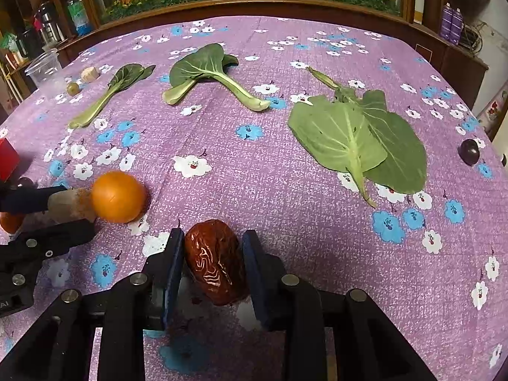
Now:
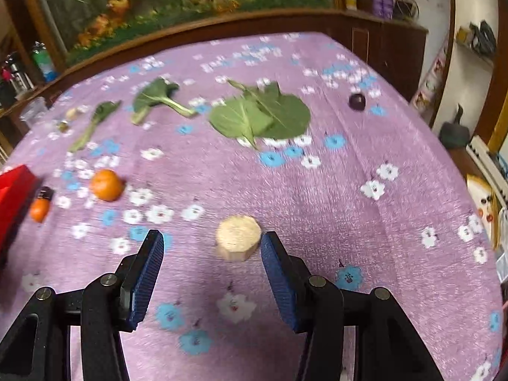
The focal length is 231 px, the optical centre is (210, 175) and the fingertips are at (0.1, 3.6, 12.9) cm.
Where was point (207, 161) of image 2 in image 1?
[286, 205]
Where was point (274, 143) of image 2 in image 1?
[390, 197]
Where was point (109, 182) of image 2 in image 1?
[119, 202]
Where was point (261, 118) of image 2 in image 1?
[373, 148]
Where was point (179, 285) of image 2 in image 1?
out of view
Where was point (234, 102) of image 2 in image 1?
[335, 109]
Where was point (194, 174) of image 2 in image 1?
[264, 229]
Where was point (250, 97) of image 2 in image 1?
[352, 105]
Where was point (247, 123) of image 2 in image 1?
[354, 151]
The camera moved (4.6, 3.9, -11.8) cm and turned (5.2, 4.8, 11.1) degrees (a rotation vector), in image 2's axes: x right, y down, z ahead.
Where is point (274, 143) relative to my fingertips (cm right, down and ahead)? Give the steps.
Match in image 1: (390, 197)
Lens distortion: too large to triangulate
Estimated depth ≈ 25.3 cm
Right of the camera ≈ 7.2 cm
Down from the camera ≈ -3.7 cm
From the fingertips = (right, down, depth) − fingertips = (7.2, -3.7, 25.3) − (0.1, 3.6, 12.9) = (7.1, -7.3, 12.4) cm
Would the fingertips close on that exact spot? no
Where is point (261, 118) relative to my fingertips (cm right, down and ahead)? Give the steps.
Match in image 1: (373, 148)
Lens distortion: too large to triangulate
Estimated depth ≈ 27.5 cm
Right of the camera ≈ 6.3 cm
Down from the camera ≈ -7.0 cm
From the fingertips = (right, down, depth) − fingertips = (6.3, -7.0, 27.5) − (0.1, 3.6, 12.9) = (6.2, -10.6, 14.6) cm
Would the fingertips close on that exact spot? no
